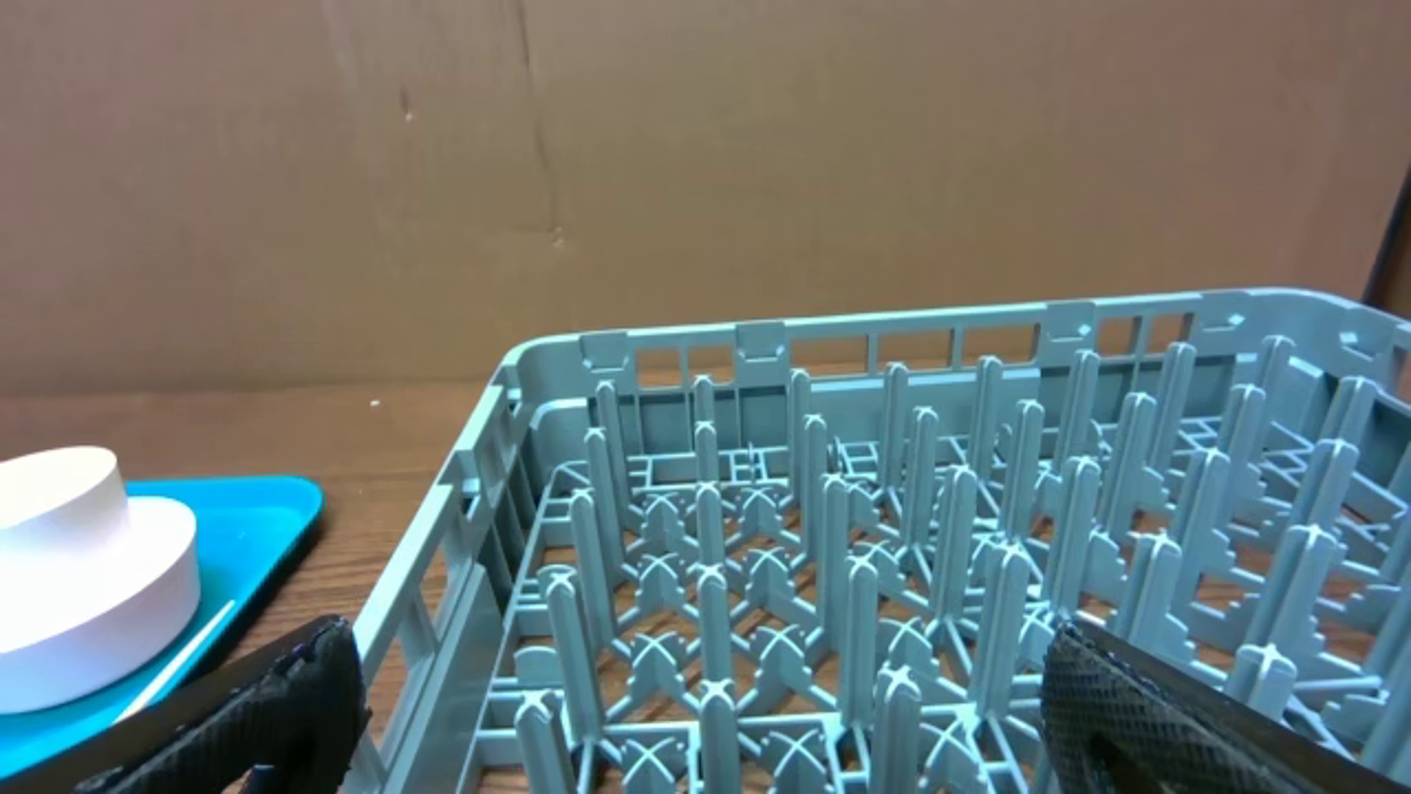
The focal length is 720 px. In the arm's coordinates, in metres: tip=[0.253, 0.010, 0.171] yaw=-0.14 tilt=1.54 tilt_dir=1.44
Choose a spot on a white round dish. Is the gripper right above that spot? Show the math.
White round dish: pixel (80, 585)
Going straight down, the gripper lands: below the picture
Error right in the picture ≈ -0.291 m
Error up in the picture ≈ 0.176 m
Picture right, in the arm's axes = (cos(yaw), sin(yaw)) = (cos(-0.14), sin(-0.14)) = (0.990, -0.140)
Picture up, in the arm's axes = (-sin(yaw), cos(yaw)) = (0.140, 0.990)
Move = error right × picture right + error up × picture up = -0.291 × (0.990, -0.140) + 0.176 × (0.140, 0.990) = (-0.263, 0.215) m
New position = tip + move = (0.253, 0.010) + (-0.263, 0.215) = (-0.010, 0.225) m
Length of the move = √((-0.263)² + 0.215²) = 0.340 m
Lined up (within 0.02 m)? 0.340 ≥ 0.02, so no
